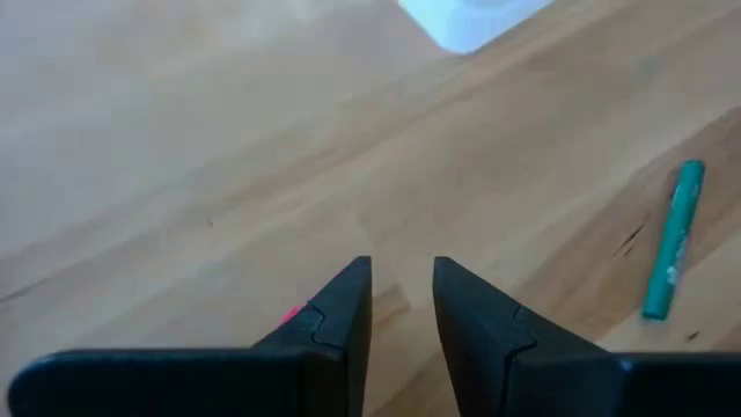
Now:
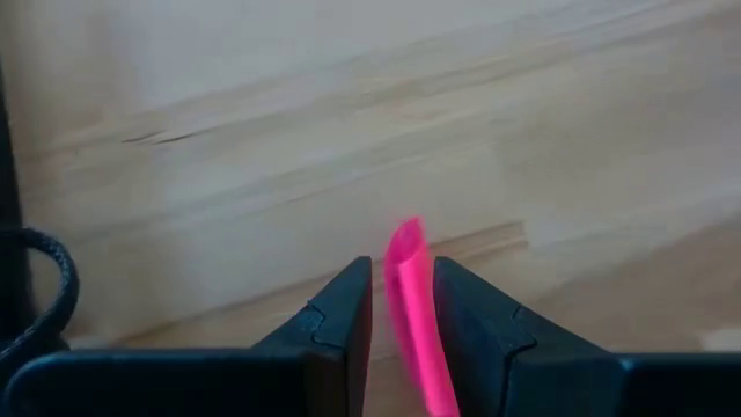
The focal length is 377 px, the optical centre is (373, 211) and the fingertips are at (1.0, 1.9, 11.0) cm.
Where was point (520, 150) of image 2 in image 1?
[383, 216]
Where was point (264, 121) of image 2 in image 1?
[120, 250]
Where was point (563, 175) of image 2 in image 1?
[427, 231]
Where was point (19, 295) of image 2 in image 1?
out of view
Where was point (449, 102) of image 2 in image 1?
[309, 187]
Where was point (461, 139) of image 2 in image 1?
[327, 219]
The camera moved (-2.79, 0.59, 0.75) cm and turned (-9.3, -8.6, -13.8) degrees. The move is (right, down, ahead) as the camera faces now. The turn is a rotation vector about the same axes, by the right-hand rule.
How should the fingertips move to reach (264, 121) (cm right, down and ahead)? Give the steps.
Same point in image 1: (120, 250)
Lens distortion: small
With the camera's turn undone = (120, 250) rotated by (9.3, 8.6, 13.8) degrees = (198, 138)
Parallax in x = 198 − 264 = -66 px
Pixels from centre = 198 − 373 = -175 px
Depth = (focal length × move right − pixels from centre × move ahead) / parallax = (377 × (-2.79) − (-175) × 0.75) / (-66) = (-1051.83 − (-131.25)) / (-66) = -920.58 / (-66) = 13.9 cm
Right of the camera = (x − centre x) × depth / focal length = (264 − 373) × 13.9 / 377 = -4.0 cm
Down from the camera = (y − centre y) × depth / focal length = (121 − 211) × 13.9 / 377 = -3.3 cm
From the fingertips = (right, down, depth) − fingertips = (-4.0, -3.3, 13.9) − (1.0, 1.9, 11.0) = (-5.0, -5.2, 2.9) cm
Would closing now pinch that exact spot? no
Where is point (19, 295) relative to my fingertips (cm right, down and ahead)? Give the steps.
Same point in image 1: out of view, so can't triangulate
Depth by eye ≈ 11.8 cm
Right of the camera = (x − centre x) × depth / focal length = (19 − 373) × 11.8 / 377 = -11.1 cm
Down from the camera = (y − centre y) × depth / focal length = (295 − 211) × 11.8 / 377 = 2.6 cm
From the fingertips = (right, down, depth) − fingertips = (-11.1, 2.6, 11.8) − (1.0, 1.9, 11.0) = (-12.1, 0.7, 0.8) cm
Would closing now pinch that exact spot? no
